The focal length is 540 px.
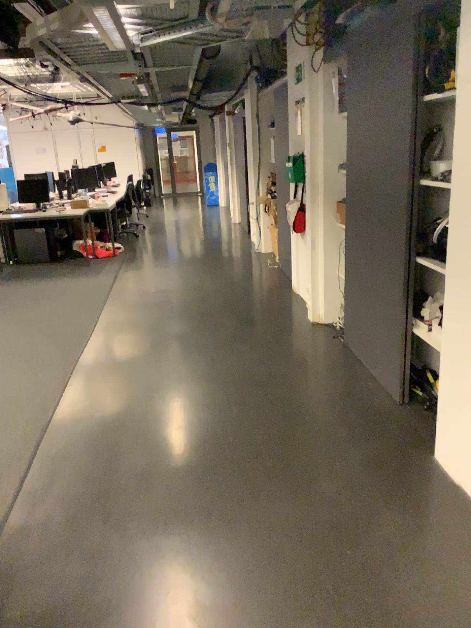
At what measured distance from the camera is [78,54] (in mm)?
3728

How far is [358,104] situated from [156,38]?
129cm

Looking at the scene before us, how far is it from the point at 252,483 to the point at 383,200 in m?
1.72

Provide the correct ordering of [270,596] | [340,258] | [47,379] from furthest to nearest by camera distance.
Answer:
[340,258], [47,379], [270,596]

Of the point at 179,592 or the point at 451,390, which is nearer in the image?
the point at 179,592

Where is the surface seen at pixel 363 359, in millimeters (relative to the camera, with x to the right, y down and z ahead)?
(875, 312, 3666)

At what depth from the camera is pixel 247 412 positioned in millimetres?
3130

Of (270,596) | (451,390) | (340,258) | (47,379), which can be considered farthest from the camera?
(340,258)

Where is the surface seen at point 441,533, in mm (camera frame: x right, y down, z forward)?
(800, 852, 2086)

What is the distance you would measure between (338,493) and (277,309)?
2635 mm

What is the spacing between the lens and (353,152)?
11.4 ft

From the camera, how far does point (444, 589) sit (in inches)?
72.5

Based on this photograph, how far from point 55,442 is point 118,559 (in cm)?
103

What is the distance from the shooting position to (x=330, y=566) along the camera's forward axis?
6.44 feet

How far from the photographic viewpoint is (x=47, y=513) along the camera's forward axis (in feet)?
7.69

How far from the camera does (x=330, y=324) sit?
14.3 feet

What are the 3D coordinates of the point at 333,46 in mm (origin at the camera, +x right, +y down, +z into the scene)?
(699, -1910, 3815)

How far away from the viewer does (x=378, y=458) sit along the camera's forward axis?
2608mm

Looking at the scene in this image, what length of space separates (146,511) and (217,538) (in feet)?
1.20

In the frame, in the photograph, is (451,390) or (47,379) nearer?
(451,390)

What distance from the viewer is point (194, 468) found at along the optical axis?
2.61m

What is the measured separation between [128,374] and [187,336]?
75 centimetres

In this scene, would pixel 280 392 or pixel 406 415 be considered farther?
pixel 280 392
